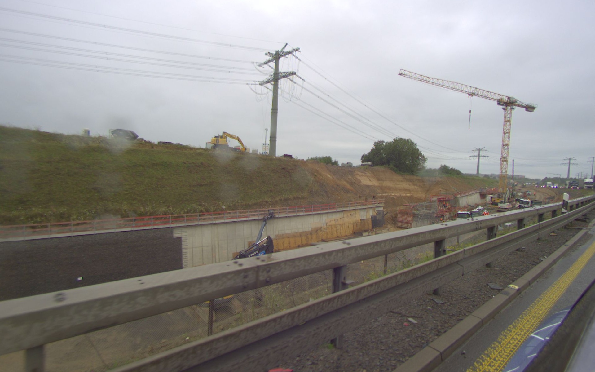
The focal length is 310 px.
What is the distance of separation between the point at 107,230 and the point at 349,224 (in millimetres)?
39542

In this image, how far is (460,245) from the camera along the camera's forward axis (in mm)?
23101

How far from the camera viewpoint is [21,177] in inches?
1405

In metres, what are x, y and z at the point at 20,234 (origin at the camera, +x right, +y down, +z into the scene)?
(-25.24, 4.65, 28.44)

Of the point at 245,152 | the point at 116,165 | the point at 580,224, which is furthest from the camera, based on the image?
the point at 245,152

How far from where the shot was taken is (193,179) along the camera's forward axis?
48.0 metres

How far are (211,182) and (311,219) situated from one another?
1760 cm

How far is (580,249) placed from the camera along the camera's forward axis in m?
7.02

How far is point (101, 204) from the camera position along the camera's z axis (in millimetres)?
36918

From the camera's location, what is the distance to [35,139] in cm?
4465

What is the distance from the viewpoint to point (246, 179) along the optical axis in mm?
54378

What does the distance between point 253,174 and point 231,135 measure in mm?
14553

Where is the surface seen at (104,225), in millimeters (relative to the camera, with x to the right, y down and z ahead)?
(-21821, 4781, 35502)

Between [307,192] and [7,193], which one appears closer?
[7,193]

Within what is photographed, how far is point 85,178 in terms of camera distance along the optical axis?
129ft

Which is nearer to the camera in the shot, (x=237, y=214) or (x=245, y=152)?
(x=237, y=214)

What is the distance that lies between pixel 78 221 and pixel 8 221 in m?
6.69

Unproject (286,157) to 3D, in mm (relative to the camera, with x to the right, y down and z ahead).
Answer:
(-1629, -5695, 73901)

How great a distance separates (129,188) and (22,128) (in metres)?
20.9

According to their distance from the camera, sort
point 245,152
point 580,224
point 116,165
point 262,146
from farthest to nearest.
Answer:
point 262,146 → point 245,152 → point 116,165 → point 580,224

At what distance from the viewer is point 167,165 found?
4809 centimetres

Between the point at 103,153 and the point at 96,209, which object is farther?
the point at 103,153

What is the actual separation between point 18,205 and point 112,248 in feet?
35.6
